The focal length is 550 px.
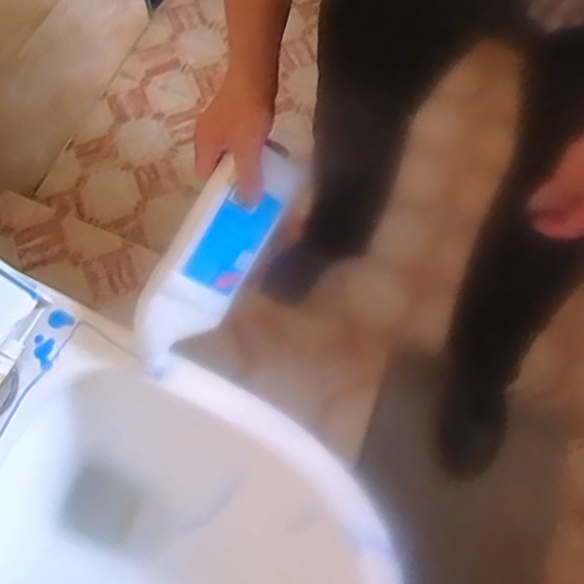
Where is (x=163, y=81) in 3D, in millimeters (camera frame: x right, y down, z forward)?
(-300, -490, 1218)

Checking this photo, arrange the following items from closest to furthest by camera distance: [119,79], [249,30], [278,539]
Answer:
[249,30] → [278,539] → [119,79]

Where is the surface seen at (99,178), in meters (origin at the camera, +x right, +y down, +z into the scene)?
(-0.396, -0.234, 1.087)

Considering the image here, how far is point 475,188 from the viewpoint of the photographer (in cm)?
107.0

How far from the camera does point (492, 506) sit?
0.954m

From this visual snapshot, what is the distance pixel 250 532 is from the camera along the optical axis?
0.648 m

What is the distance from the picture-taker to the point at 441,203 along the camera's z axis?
1089mm

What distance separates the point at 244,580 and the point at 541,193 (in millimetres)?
494

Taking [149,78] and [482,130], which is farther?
[149,78]

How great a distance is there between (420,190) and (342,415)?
18.67 inches

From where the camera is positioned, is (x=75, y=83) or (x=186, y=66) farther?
(x=186, y=66)

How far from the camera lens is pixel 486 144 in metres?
1.069

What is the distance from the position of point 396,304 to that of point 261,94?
2.128 feet

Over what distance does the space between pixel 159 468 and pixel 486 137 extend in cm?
83.5

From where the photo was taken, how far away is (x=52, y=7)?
0.927m

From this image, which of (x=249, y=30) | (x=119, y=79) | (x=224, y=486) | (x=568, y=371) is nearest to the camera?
(x=249, y=30)

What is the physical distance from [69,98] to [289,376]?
0.724 metres

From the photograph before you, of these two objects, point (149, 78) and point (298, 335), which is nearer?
point (298, 335)

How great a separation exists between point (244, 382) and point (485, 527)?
1.468 ft

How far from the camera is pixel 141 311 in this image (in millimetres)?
511

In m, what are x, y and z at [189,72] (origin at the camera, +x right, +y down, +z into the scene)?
(-0.243, -0.519, 1.237)

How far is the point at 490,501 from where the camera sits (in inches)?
37.79

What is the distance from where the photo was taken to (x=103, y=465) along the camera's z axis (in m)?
0.729
